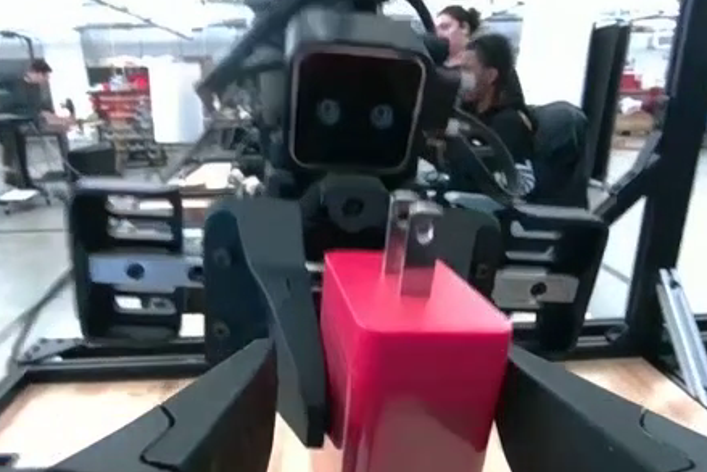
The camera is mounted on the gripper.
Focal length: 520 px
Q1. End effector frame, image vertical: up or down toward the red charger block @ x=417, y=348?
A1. Up.

